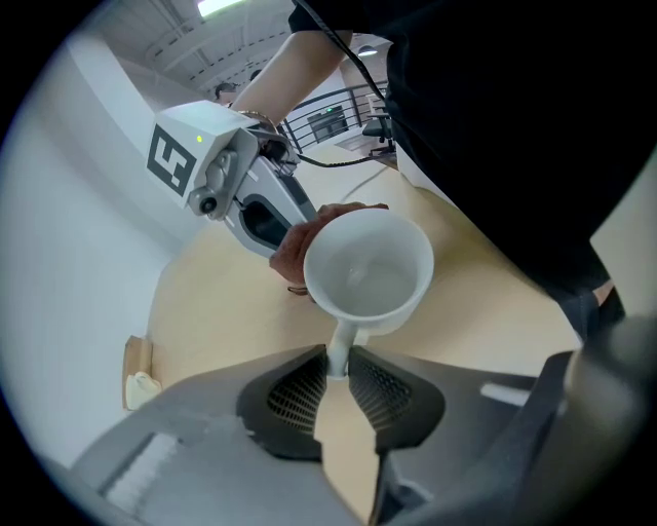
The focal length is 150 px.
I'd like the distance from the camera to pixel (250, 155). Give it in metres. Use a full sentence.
Looking through the camera, pixel (250, 155) is about 0.111 m away.
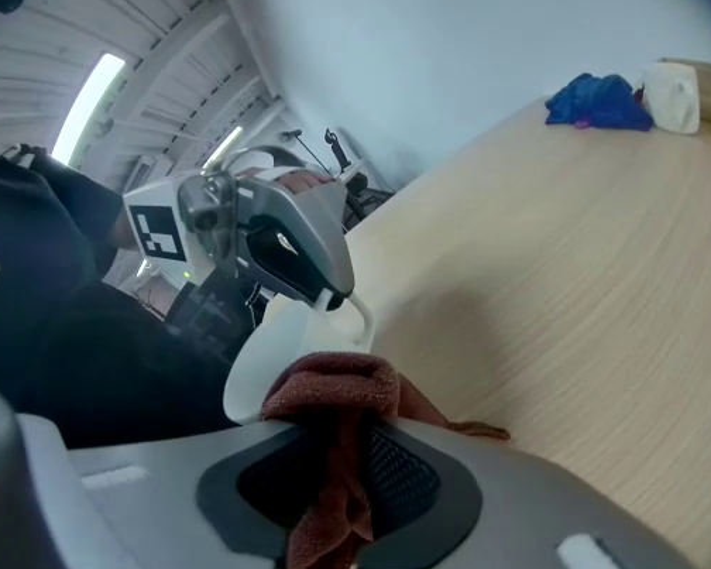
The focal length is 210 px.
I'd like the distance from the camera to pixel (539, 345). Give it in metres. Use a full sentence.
Looking through the camera, pixel (539, 345) is about 0.120 m away.
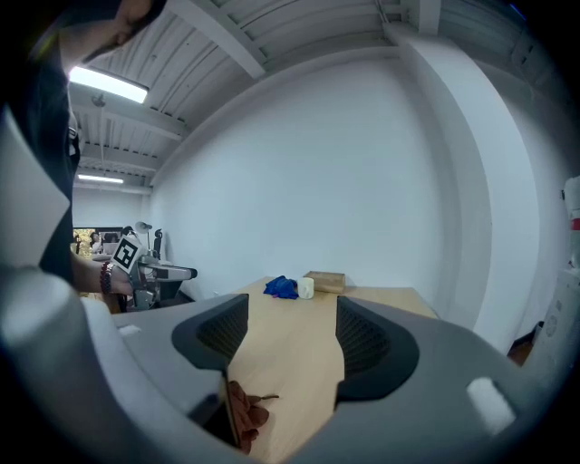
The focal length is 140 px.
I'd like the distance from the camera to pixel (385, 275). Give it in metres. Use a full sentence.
Looking through the camera, pixel (385, 275) is about 0.705 m away.
